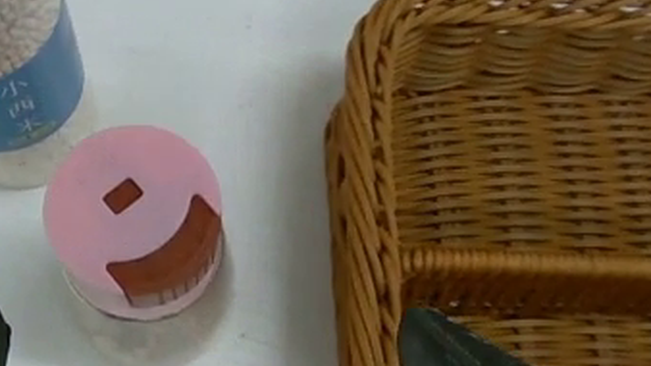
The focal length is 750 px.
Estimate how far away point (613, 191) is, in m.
0.309
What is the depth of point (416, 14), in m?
0.264
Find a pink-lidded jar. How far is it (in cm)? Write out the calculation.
Location: (131, 201)
Edges: (58, 258), (225, 238)
Apparent size = √((225 - 58)² + (258 - 238)²) = 168 px
True size ≈ 4.4 cm
Distance = focal length · true size / apparent size = 750 · 4.4 / 168 = 19.6 cm
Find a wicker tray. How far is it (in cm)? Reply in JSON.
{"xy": [594, 172], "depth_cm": 31.0}
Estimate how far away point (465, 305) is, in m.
0.279
